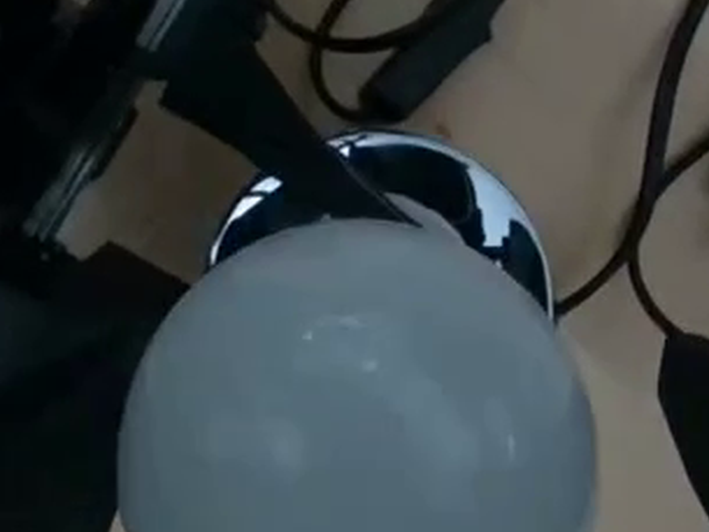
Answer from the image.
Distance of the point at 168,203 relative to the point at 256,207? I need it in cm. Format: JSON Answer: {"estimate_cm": 3.5}
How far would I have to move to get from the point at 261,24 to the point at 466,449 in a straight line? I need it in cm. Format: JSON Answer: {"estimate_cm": 11.8}
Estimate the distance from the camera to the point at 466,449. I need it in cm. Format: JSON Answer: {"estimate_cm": 8.9}
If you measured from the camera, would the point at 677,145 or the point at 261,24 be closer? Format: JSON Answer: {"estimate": "point at 261,24"}
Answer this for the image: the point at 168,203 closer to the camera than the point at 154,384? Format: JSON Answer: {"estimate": false}
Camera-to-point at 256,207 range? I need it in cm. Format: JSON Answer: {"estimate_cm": 21.1}
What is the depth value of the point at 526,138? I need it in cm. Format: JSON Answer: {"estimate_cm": 22.2}
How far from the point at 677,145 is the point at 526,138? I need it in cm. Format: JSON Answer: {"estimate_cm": 4.3}
